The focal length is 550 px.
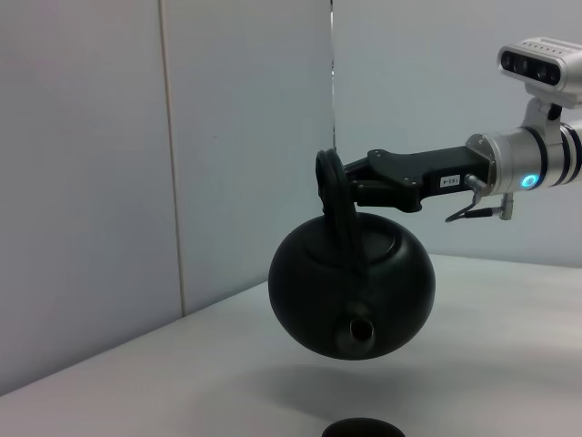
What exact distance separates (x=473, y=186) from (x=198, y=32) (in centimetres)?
37.9

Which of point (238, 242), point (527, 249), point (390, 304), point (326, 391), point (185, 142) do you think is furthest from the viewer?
point (527, 249)

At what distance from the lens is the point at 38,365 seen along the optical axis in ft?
1.686

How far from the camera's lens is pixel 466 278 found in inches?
30.44

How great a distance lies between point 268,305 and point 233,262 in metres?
0.087

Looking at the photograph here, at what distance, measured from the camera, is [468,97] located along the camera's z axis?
0.841 m

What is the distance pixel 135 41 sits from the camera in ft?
1.898

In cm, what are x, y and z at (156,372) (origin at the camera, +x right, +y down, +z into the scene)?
(-11.8, 14.0, 51.3)

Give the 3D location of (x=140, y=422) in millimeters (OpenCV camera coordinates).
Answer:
(-110, 154, 425)

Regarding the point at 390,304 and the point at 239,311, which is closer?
the point at 390,304

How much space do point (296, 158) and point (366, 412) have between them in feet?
1.648

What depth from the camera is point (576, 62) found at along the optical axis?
39.5 centimetres

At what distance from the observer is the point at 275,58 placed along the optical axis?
792mm

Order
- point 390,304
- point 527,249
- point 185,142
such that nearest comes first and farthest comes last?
point 390,304 → point 185,142 → point 527,249

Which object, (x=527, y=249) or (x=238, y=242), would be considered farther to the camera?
(x=527, y=249)

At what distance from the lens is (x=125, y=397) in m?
0.468

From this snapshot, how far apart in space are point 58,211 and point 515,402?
0.422 metres

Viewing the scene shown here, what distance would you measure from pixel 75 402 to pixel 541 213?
678mm

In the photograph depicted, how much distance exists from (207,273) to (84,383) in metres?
0.233

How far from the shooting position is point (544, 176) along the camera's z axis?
45.5 centimetres

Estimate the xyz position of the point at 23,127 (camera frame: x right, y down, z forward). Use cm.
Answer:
(-22.6, -8.0, 48.3)

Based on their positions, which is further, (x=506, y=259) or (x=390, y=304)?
(x=506, y=259)

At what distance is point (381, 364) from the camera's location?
50.7cm
